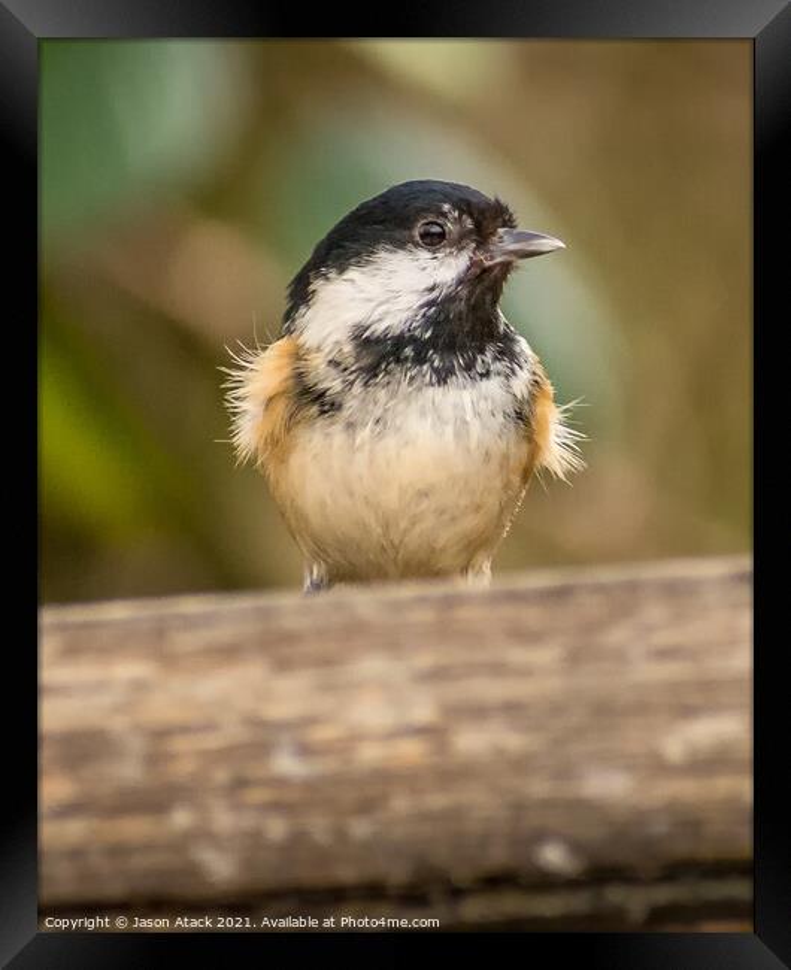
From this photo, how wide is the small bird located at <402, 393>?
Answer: 2.3 inches.
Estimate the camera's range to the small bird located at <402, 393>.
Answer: 13.6 inches.
